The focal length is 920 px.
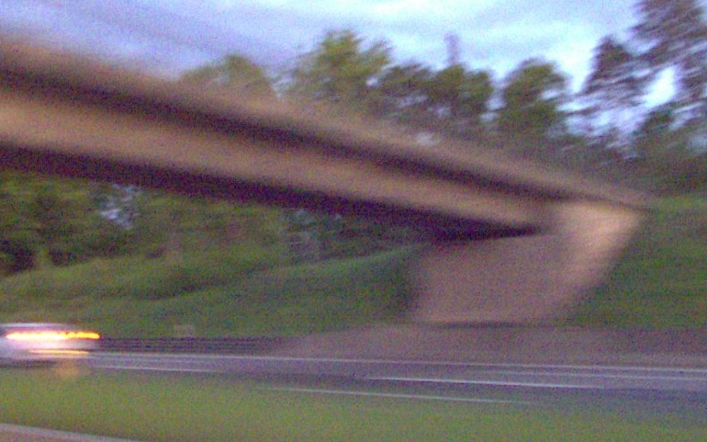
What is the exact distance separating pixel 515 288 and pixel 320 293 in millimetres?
12661

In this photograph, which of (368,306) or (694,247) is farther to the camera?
(368,306)

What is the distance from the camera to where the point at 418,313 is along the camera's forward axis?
36.2 metres

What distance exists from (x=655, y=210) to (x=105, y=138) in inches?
927

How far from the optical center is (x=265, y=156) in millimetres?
22791

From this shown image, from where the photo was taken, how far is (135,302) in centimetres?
5345

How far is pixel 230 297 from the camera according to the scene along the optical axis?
47435 millimetres

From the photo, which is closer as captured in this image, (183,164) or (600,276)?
(183,164)

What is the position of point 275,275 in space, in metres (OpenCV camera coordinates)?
(-4.22, 2.90, 50.00)

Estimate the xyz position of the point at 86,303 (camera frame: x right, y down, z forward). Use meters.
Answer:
(-16.83, 5.10, 57.83)

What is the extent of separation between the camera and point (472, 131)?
27559 mm

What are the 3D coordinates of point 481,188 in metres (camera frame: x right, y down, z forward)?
(4.10, -0.99, 29.51)

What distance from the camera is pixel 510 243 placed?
3315cm

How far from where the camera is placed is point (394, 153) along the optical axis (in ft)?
80.1

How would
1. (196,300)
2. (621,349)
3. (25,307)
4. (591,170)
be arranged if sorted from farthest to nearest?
(25,307) → (196,300) → (591,170) → (621,349)

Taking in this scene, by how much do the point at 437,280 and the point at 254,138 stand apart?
14.8 meters

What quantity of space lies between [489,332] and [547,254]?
3.36m

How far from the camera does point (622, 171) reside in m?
35.4

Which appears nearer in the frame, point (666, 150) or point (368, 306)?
point (368, 306)

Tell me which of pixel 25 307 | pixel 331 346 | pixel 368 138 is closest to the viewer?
pixel 368 138

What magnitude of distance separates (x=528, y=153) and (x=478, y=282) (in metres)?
5.84

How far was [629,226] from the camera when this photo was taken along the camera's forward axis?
1416 inches

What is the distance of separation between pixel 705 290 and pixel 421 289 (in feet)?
41.1
